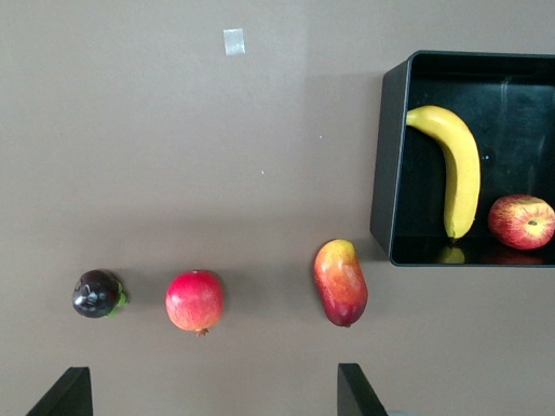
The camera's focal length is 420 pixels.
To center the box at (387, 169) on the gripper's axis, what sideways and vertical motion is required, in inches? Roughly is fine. Move the gripper 7 in right and 4 in up.
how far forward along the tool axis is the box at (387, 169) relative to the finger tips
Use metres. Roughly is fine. Approximately 0.36 m.
